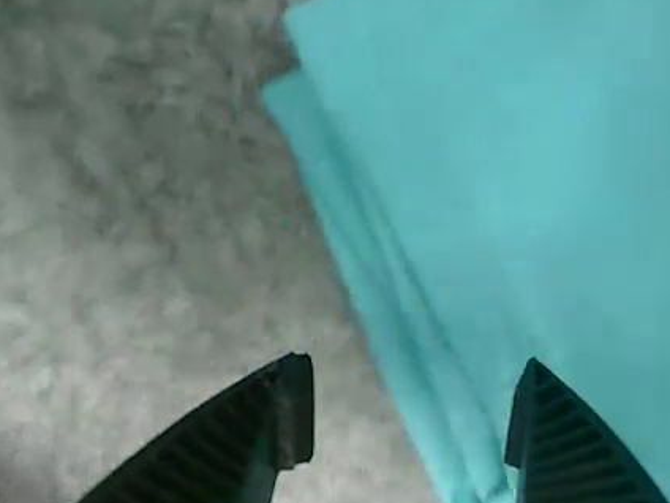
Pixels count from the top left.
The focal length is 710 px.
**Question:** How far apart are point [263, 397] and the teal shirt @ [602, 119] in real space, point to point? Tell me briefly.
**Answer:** Estimated: 71mm.

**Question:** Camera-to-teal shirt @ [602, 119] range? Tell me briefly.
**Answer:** About 112mm.

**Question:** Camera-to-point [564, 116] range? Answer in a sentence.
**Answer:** I'd say 112mm.

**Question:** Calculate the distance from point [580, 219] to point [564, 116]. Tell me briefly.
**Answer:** Just about 20mm.

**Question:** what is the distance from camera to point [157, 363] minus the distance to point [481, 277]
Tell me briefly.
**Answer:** 30mm, approximately.

